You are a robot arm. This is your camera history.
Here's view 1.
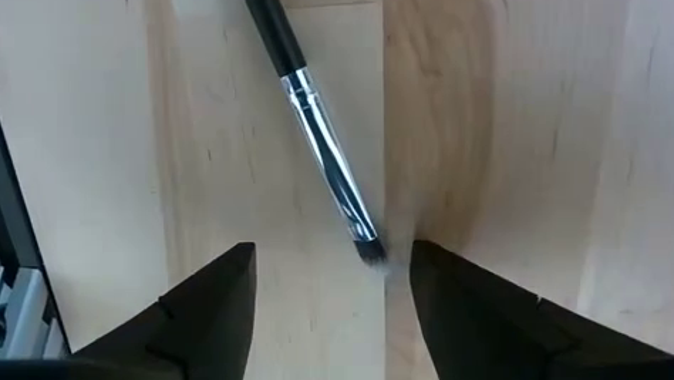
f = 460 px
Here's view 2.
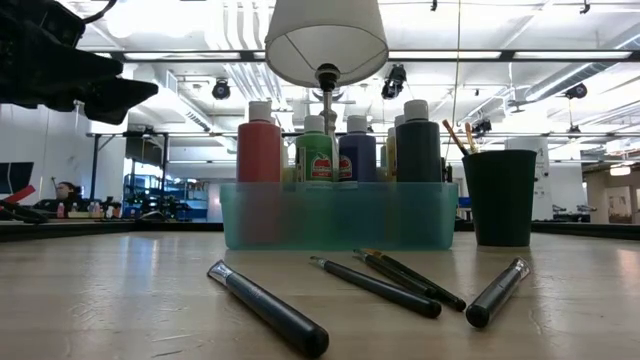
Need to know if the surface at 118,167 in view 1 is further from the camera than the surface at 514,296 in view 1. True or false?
True.
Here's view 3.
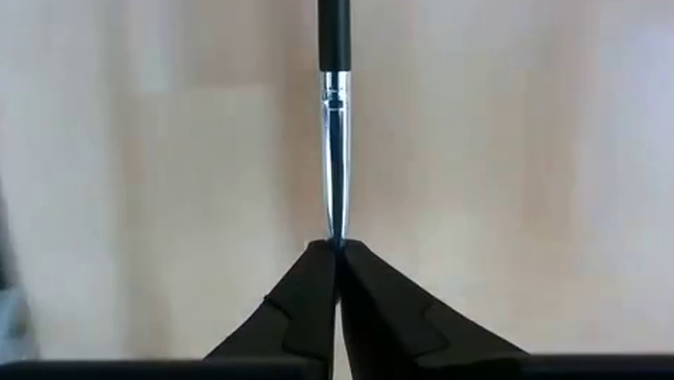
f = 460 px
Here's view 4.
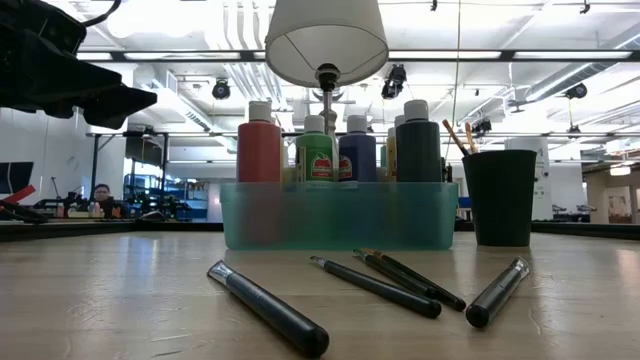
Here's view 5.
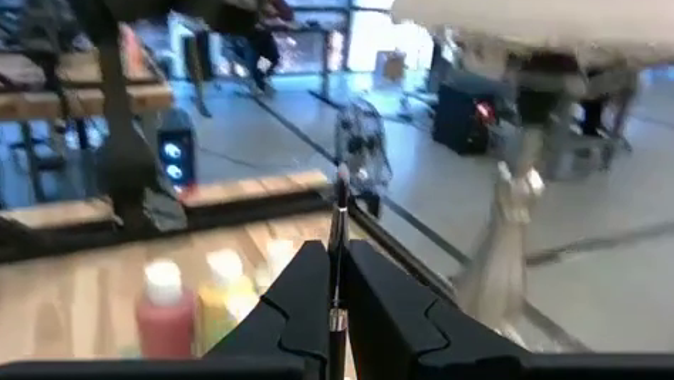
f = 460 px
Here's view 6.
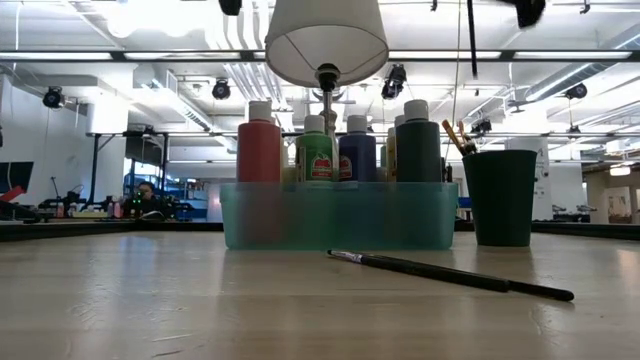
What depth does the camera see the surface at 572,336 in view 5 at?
190.8 cm.
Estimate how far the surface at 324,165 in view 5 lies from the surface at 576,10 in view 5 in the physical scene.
305.9 cm.
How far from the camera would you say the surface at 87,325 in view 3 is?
16.0 cm.
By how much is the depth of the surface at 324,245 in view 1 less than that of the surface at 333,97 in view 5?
486.6 cm.
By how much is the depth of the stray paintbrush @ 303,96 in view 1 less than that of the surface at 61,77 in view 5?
145.3 cm.
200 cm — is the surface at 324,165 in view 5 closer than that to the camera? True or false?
False.
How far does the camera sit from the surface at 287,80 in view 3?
13.9 cm.
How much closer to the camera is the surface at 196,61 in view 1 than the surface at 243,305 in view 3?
5.9 cm.
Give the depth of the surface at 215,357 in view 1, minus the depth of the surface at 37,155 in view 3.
-7.5 cm.
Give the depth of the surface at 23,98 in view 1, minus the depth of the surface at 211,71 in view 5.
-454.0 cm.
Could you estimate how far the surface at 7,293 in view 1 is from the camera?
12.5 cm.
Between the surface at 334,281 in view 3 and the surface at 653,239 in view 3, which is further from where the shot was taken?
The surface at 653,239 in view 3.
